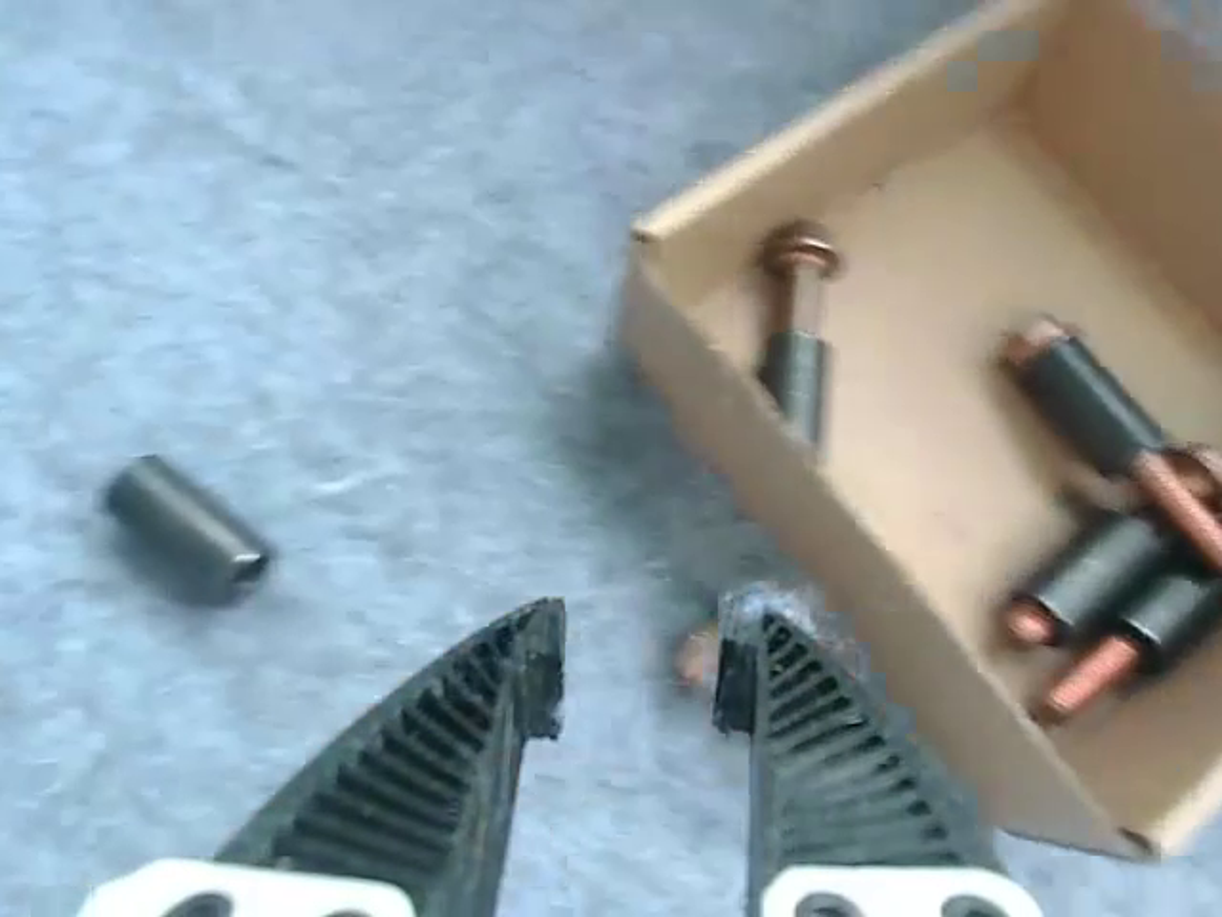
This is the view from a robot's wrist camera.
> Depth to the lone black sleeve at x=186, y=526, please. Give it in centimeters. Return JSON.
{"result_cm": 18.5}
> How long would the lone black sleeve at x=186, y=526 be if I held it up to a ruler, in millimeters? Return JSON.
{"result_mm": 37}
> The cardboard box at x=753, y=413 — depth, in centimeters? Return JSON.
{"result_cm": 18.0}
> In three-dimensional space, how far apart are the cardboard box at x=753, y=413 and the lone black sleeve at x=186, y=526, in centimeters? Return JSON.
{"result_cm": 12.3}
